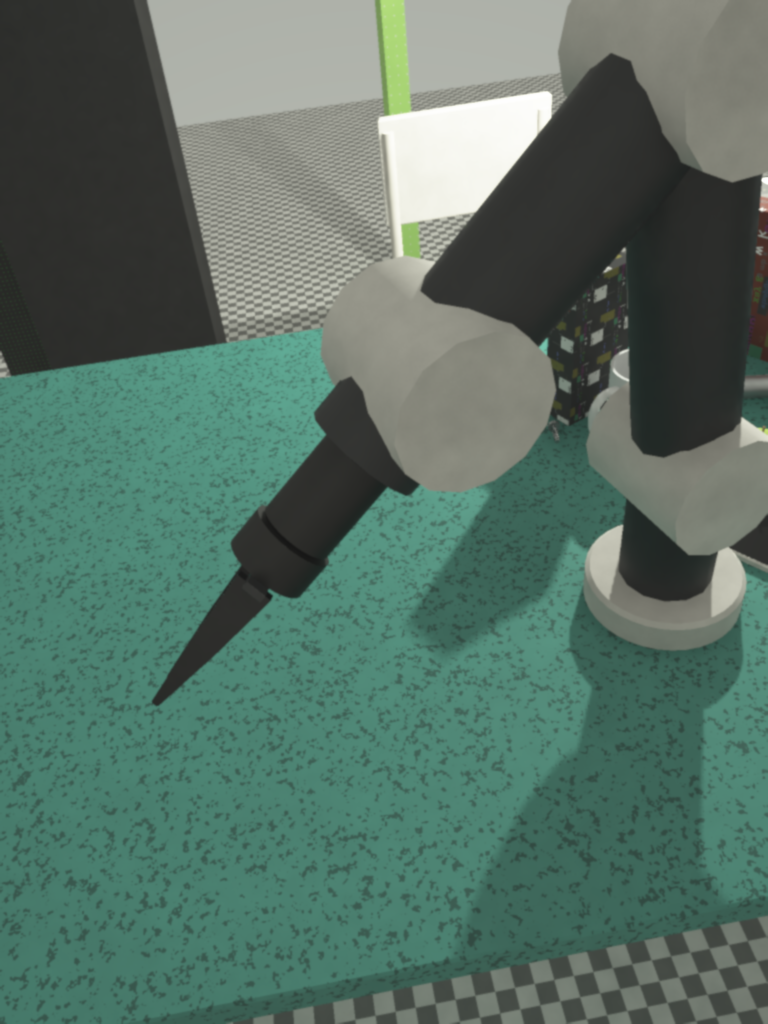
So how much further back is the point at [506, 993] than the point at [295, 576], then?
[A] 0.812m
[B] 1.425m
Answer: A
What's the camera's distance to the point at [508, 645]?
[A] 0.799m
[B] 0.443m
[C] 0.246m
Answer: A
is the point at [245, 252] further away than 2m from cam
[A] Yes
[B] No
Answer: A
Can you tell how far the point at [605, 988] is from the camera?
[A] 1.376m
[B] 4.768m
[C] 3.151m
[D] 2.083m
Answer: A
